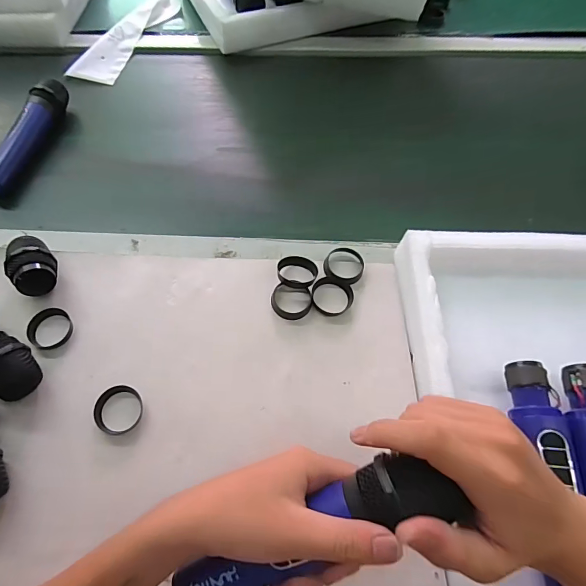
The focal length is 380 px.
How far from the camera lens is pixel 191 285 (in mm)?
406

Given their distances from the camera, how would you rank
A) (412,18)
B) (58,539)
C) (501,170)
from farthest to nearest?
(412,18)
(501,170)
(58,539)

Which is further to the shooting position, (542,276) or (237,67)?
(237,67)

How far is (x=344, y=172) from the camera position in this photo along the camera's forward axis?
25.47 inches

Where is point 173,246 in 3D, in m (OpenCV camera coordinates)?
(-0.144, -0.054, 0.431)

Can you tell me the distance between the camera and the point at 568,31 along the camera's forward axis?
75.4 cm

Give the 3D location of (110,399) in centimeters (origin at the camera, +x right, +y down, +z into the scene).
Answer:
(-17.6, 10.3, 33.6)

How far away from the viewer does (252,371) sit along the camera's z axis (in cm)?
36.9

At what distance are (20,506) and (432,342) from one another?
38.4cm

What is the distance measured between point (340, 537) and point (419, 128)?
0.605m

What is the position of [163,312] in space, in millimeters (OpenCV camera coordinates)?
(-140, 21, 386)

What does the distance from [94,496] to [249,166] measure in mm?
509

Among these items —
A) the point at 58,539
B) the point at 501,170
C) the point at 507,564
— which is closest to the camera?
the point at 507,564

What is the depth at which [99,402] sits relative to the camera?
327 millimetres

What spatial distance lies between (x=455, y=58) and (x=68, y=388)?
73.7 centimetres

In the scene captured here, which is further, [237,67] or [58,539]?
[237,67]

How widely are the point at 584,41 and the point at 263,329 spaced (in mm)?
768

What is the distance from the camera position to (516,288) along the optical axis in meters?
0.403

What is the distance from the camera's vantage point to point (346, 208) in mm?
645

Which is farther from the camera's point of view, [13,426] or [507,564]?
[13,426]

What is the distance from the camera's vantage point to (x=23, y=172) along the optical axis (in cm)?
46.6

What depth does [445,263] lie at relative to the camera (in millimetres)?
404

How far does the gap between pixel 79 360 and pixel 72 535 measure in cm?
15.8
